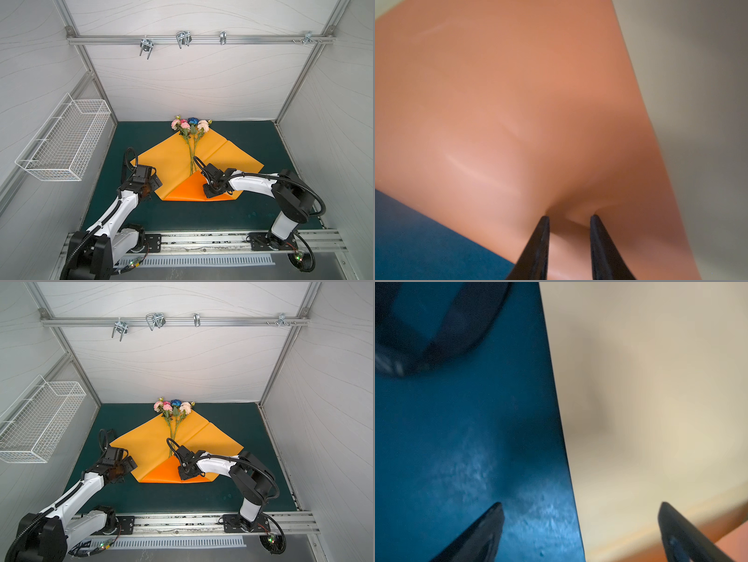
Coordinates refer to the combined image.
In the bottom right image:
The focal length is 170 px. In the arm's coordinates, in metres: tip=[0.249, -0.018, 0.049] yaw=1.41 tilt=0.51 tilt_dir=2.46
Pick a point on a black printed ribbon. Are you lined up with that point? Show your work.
Black printed ribbon: pixel (457, 332)
Spot straight below the gripper: (566, 485)
Gap right in the picture ≈ -0.070 m
Gap up in the picture ≈ 0.101 m
Picture right, in the arm's axes = (cos(yaw), sin(yaw)) = (cos(1.41), sin(1.41)) = (0.160, 0.987)
Picture up, in the arm's axes = (-sin(yaw), cos(yaw)) = (-0.987, 0.160)
Move = gap right × picture right + gap up × picture up = -0.070 × (0.160, 0.987) + 0.101 × (-0.987, 0.160) = (-0.111, -0.053) m
Target = tip + move = (0.249, -0.018) + (-0.111, -0.053) = (0.138, -0.071) m
Length of the move = √((-0.111)² + (-0.053)²) = 0.123 m
Lined up (within 0.02 m)? 0.123 ≥ 0.02, so no
